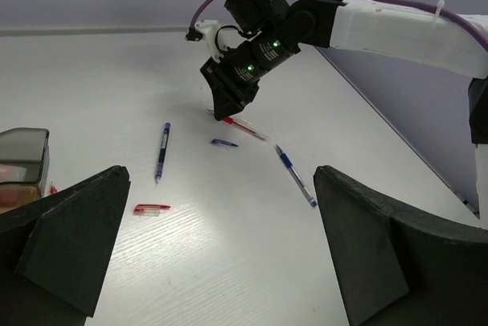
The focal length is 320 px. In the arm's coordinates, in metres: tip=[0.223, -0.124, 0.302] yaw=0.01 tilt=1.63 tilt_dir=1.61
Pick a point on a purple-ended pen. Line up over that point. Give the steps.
Purple-ended pen: at (167, 125)
Going straight down, the gripper lands at: (141, 320)
Offset right in the image ≈ -0.014 m (measured parallel to the ground, though from here the point appears right of the landing spot)
Offset up in the image ≈ 0.295 m
Image right, in the arm's axes = (cos(yaw), sin(yaw)) = (cos(0.01), sin(0.01)) = (1.000, 0.010)
Image up, in the arm's axes = (-sin(yaw), cos(yaw)) = (-0.010, 1.000)
Move = offset right × image right + offset up × image up = -0.014 × (1.000, 0.010) + 0.295 × (-0.010, 1.000) = (-0.017, 0.295) m
Target = tip + move = (0.223, -0.124) + (-0.017, 0.295) = (0.206, 0.171) m
Distance to move = √((-0.017)² + 0.295²) = 0.295 m
Lined up already (within 0.02 m)? 0.295 ≥ 0.02, so no
